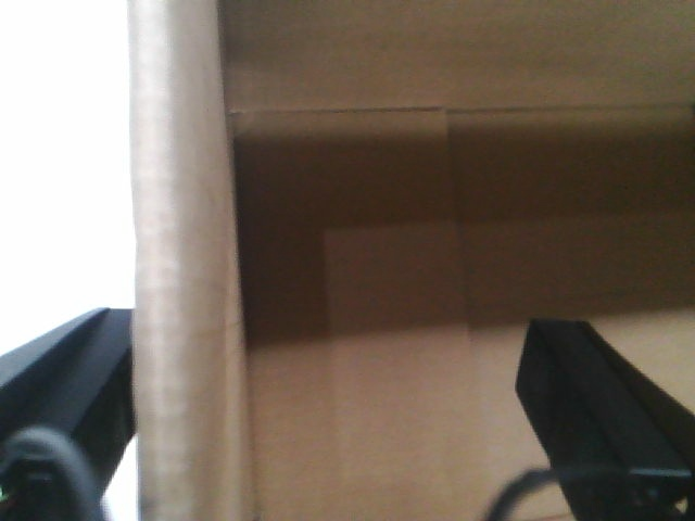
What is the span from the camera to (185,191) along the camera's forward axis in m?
0.073

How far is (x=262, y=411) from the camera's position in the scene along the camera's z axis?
0.300 m

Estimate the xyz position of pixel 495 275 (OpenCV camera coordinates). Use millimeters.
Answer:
(104, 26, 344)

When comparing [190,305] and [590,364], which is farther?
[590,364]

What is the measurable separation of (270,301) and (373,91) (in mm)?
135

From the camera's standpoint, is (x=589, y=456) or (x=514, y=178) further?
(x=514, y=178)

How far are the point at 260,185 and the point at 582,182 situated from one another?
8.62 inches

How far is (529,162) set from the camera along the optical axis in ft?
1.185

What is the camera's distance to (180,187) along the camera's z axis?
72mm

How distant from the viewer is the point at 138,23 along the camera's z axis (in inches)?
2.92

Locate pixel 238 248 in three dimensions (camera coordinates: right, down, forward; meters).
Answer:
(-0.056, 0.008, 0.315)

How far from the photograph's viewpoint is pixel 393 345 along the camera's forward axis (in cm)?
32.0

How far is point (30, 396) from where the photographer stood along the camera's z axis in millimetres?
80

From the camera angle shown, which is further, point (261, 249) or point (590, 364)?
point (261, 249)

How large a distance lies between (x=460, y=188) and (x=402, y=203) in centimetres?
4.2

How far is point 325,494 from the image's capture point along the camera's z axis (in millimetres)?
299

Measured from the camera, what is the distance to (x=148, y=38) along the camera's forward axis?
74mm

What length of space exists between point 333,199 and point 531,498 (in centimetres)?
20.9

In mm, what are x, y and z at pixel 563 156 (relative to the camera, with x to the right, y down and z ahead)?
(156, -53, 367)

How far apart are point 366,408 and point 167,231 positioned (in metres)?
0.265

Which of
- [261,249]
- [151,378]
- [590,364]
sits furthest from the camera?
[261,249]

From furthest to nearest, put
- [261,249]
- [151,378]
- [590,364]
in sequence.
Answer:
[261,249] → [590,364] → [151,378]
